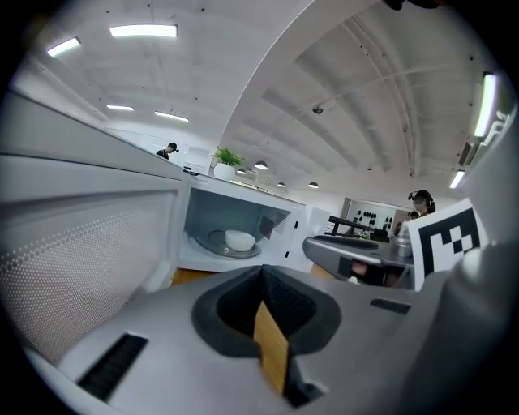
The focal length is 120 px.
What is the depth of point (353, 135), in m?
2.98
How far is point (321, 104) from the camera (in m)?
1.85
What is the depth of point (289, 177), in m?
6.38
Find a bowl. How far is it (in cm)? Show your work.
Pixel: (240, 241)
Endpoints: (224, 237), (253, 245)
Span in pixels = sqrt((253 - 224)**2 + (245 - 237)**2) = 30 px
True span ~ 9.4 cm
Distance = focal length * true span / span in pixels = 120 * 9.4 / 30 = 37.6 cm
